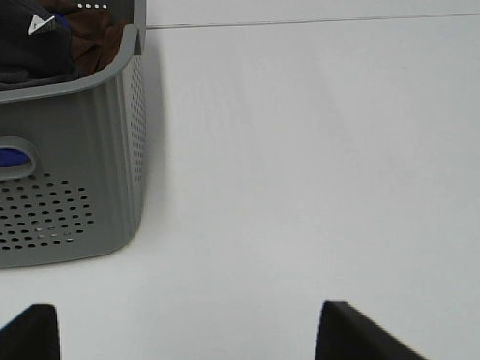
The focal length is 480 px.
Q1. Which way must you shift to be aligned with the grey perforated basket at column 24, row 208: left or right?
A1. left

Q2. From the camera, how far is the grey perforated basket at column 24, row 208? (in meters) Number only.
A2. 0.358

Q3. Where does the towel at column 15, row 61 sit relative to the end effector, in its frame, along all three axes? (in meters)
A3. 0.150 left, then 0.045 up, then 0.355 forward

